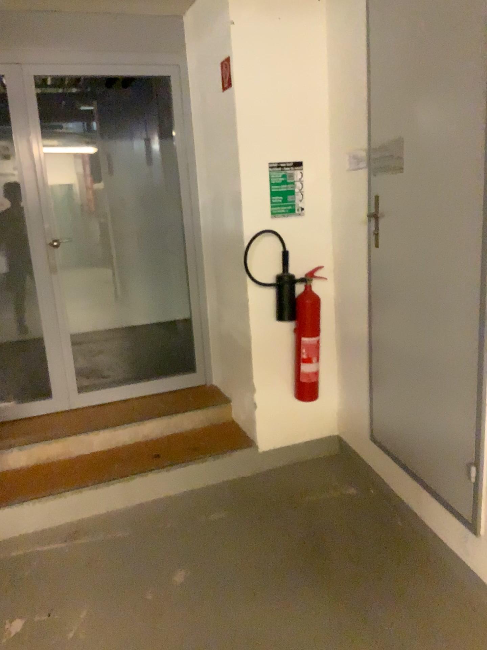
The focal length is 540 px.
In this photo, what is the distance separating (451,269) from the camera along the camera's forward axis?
1909mm

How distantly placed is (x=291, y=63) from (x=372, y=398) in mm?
1735

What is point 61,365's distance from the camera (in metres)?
3.38

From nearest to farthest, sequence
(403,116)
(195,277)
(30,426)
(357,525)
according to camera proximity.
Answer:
(403,116)
(357,525)
(30,426)
(195,277)

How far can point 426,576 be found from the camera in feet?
7.19

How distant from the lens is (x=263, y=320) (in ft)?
9.66

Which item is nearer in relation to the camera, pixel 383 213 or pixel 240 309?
pixel 383 213

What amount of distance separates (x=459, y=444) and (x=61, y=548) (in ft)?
5.98

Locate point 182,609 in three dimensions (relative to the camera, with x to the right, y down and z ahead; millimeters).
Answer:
(-231, 1123, 2100)

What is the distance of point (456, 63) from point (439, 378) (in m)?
1.10

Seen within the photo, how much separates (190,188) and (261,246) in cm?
81

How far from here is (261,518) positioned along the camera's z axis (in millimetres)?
2654

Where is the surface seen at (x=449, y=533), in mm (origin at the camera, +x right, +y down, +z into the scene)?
(815, 849, 2148)

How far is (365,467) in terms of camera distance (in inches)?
115

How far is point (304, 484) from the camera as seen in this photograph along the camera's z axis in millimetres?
2932

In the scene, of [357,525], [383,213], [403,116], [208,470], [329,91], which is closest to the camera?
[403,116]

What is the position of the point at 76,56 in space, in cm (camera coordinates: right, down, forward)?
(-94, -148, 308)

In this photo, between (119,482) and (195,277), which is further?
(195,277)

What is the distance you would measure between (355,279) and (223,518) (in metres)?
1.36

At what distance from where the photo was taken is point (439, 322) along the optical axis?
203cm

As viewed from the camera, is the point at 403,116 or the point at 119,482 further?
the point at 119,482

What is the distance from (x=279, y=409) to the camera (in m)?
3.10

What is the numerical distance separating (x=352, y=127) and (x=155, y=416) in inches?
78.9
